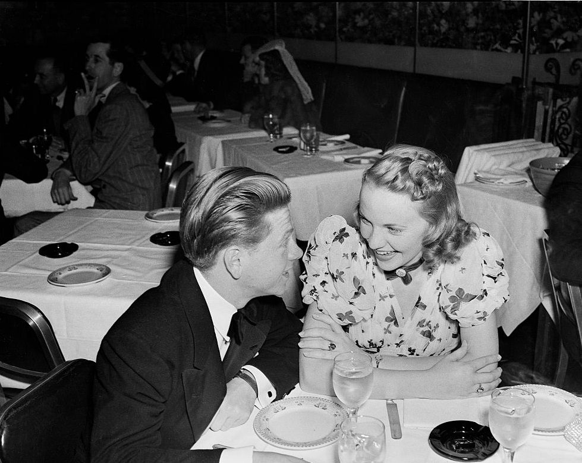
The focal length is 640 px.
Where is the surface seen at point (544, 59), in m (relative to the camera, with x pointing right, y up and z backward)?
(2.03, 1.38, -5.09)

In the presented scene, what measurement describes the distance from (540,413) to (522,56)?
4417 mm

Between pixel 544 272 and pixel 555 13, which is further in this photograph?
pixel 555 13

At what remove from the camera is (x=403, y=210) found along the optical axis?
1.62 meters

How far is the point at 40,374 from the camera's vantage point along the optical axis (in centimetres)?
229

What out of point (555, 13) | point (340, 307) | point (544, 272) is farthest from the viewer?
point (555, 13)

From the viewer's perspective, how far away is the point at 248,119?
18.0 feet

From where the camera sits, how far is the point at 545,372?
282 cm

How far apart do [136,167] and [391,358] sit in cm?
264

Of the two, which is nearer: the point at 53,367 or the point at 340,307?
the point at 340,307

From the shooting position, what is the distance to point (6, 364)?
7.57 ft

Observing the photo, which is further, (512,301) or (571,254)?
(512,301)

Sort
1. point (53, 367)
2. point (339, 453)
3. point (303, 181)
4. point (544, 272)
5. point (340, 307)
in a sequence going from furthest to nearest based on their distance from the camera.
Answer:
point (303, 181)
point (544, 272)
point (53, 367)
point (340, 307)
point (339, 453)

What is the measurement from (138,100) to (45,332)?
203cm

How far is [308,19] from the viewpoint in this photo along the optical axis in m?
7.59

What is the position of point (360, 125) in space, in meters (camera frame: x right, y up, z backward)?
(0.71, 1.09, -6.48)

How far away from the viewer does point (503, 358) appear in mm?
3082

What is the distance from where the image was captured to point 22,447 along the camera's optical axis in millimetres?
1246

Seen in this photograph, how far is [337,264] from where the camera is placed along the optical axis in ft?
6.05

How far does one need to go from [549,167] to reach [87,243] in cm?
234

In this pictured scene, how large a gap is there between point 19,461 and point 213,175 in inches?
27.4

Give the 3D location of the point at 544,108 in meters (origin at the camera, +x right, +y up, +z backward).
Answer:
(1.96, 0.95, -4.91)

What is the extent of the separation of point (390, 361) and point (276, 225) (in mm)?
488
